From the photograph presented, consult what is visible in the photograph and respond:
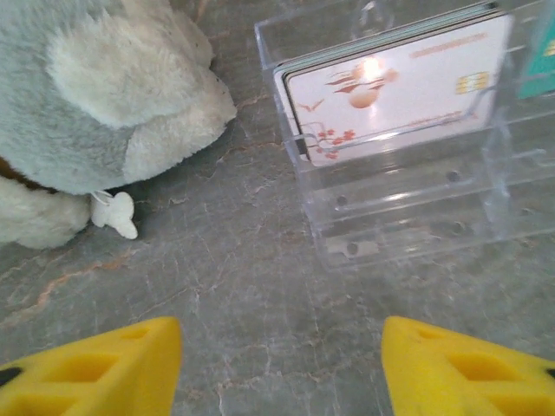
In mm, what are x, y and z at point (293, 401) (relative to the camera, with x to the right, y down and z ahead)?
(7, 115, 196)

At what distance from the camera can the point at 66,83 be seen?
0.16 m

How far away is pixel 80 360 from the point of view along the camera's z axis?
7.0 cm

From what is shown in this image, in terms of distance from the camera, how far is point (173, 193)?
25.1cm

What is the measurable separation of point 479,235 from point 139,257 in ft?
0.73

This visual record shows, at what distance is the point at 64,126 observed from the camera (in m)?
0.18

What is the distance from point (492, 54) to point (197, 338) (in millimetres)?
219

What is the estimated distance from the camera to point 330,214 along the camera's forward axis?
0.22 m

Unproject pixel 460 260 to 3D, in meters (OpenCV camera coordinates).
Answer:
(0.104, 0.032, 0.194)

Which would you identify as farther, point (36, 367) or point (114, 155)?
point (114, 155)

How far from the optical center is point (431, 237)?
0.660 ft

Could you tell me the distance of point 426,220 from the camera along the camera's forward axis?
0.670 ft

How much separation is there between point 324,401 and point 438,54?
0.19 metres

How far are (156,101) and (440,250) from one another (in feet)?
0.58

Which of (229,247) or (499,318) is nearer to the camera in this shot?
(499,318)

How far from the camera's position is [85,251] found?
0.843 ft

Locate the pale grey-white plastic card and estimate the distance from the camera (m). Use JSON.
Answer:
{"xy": [390, 95], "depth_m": 0.147}

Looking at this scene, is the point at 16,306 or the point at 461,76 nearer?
the point at 461,76

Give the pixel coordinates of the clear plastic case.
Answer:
[399, 208]
